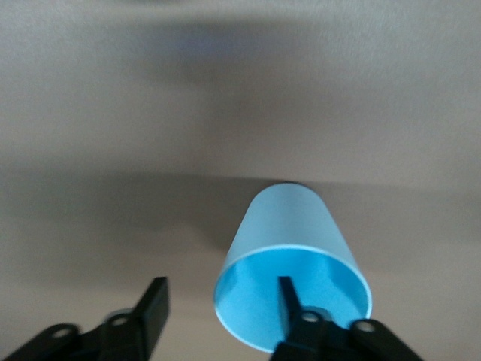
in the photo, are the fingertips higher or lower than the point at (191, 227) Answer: Lower
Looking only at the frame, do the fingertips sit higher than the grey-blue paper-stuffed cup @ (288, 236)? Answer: No
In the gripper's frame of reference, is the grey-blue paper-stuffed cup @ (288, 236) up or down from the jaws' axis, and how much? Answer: Up: 37 millimetres
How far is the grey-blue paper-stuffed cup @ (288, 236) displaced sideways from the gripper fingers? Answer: Right: 32 millimetres
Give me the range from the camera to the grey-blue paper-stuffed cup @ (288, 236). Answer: Roughly 136 millimetres
